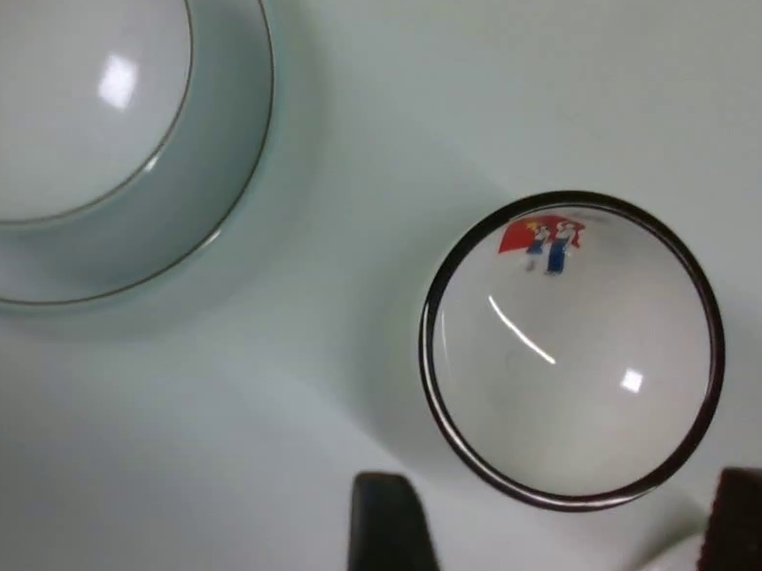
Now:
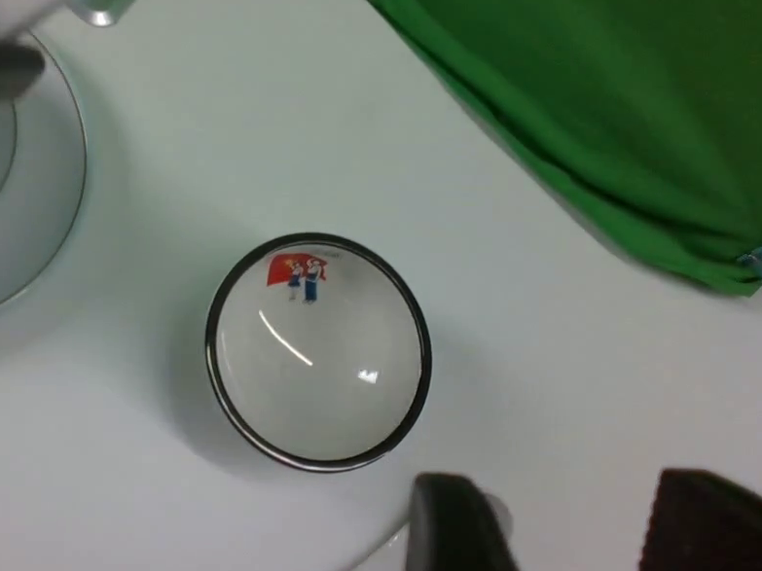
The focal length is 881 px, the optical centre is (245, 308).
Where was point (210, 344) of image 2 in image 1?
[427, 339]
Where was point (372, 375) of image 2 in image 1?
[635, 381]
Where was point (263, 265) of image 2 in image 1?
[499, 231]
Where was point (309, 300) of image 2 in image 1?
[554, 271]
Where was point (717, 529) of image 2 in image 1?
on the gripper
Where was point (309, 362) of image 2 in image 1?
[551, 359]
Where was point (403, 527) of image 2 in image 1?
[653, 563]
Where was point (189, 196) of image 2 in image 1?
[400, 128]
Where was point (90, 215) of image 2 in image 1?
[275, 154]
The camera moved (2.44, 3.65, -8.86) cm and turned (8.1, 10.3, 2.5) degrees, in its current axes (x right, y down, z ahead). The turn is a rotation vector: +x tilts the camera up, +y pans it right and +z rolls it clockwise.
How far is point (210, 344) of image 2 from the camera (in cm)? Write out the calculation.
In image 1: (427, 339)
Lens distortion: small
Without the rotation = (427, 339) rotated by (-8.1, -10.3, -2.5) degrees = (271, 459)
Shift in y = 459 − 344 = 115 px
Pixels from centre = 459 − 308 = 151 px
Depth = (focal length × move down − pixels from centre × move ahead) ÷ shift = (881 × 3.65 − 151 × (-8.86)) ÷ 115 = (3215.65 − (-1337.86)) ÷ 115 = 4553.51 ÷ 115 = 39.6 cm
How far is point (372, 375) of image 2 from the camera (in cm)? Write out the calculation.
In image 1: (635, 381)
Lens distortion: small
Without the rotation = (635, 381) rotated by (-8.1, -10.3, -2.5) degrees = (469, 487)
Shift in y = 487 − 375 = 112 px
Pixels from centre = 487 − 308 = 179 px
Depth = (focal length × move down − pixels from centre × move ahead) ÷ shift = (881 × 3.65 − 179 × (-8.86)) ÷ 112 = (3215.65 − (-1585.94)) ÷ 112 = 4801.59 ÷ 112 = 42.9 cm
